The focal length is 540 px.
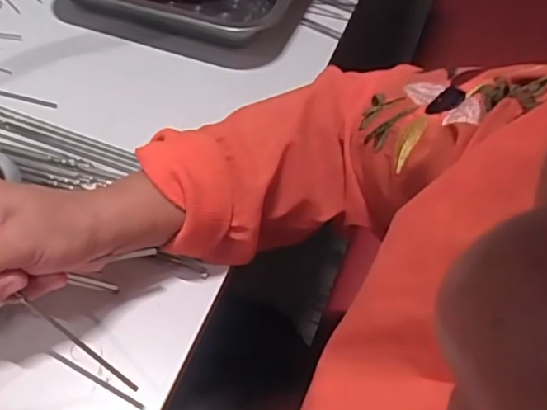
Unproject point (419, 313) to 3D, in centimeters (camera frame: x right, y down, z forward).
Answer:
(6.3, 5.0, 27.1)

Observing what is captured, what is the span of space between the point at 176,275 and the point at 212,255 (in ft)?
0.100

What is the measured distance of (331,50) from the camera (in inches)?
21.61

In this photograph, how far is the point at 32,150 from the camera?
0.423 metres

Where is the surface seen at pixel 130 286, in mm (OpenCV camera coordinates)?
(-99, 57, 361)

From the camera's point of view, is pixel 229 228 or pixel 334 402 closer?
pixel 334 402

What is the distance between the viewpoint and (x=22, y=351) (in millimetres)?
324

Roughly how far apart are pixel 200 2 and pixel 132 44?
0.092 meters

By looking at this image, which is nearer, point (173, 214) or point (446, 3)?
point (173, 214)

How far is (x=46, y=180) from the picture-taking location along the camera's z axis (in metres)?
0.405

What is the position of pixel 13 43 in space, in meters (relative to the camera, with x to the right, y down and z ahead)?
(-0.266, -0.168, 0.511)

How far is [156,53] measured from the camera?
0.525 meters

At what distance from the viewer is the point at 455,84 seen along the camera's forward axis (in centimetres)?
33.2

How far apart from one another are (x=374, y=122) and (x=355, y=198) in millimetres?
53

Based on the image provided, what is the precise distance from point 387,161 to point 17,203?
0.216 m

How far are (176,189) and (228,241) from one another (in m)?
0.053

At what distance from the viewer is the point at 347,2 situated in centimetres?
58.5

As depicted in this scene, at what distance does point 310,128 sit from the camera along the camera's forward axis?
360 millimetres

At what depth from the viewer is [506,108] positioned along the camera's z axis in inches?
11.10

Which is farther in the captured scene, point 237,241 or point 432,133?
point 237,241

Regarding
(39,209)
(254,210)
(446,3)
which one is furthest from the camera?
(446,3)

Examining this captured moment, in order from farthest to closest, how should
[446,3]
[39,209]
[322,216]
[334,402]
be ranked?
[446,3], [322,216], [334,402], [39,209]

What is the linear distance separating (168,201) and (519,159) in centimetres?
18.0
